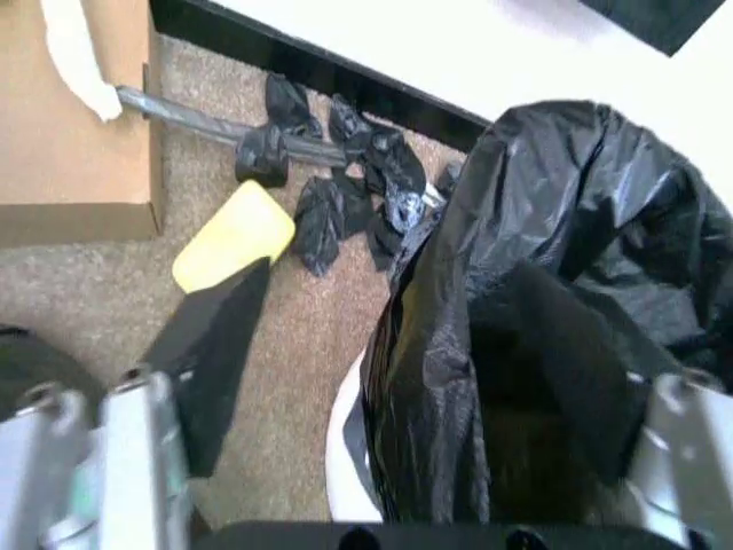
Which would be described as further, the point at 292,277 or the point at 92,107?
the point at 292,277

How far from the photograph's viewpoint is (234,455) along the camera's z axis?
0.34 meters

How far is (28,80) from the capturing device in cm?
30.9

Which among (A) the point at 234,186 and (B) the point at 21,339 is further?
(A) the point at 234,186

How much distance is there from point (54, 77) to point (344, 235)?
290mm

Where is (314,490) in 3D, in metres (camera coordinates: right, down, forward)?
(-0.049, 0.157, 0.360)

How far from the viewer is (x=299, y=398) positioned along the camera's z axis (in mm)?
379

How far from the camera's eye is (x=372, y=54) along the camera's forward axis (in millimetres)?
429

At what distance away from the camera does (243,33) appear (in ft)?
1.40

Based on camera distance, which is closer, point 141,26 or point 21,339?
point 21,339

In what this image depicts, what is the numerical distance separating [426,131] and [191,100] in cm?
30.1

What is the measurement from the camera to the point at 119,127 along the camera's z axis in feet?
1.07

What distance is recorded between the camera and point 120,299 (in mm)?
345

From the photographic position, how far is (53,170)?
0.30 metres

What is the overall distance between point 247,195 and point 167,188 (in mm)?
87

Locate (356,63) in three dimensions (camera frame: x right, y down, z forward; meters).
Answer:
(-0.009, -0.191, 0.442)

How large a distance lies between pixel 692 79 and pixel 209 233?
53.9cm
